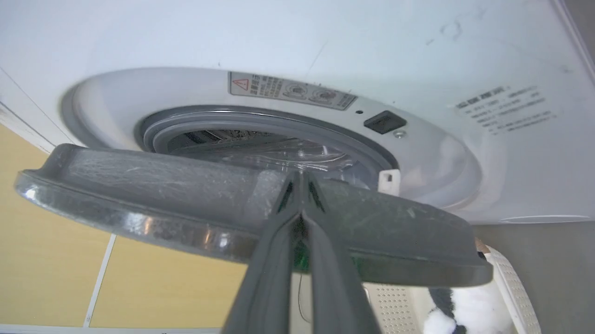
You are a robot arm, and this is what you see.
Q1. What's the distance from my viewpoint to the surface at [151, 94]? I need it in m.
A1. Approximately 0.167 m.

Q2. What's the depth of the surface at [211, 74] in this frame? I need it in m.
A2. Approximately 0.138 m.

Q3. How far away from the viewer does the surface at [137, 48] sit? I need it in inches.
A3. Approximately 3.9 in.

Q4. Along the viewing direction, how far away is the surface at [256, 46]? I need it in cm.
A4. Approximately 9.1 cm.

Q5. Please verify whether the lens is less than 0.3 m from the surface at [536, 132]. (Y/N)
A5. Y.

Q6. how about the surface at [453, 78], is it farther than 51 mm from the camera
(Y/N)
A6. Y.

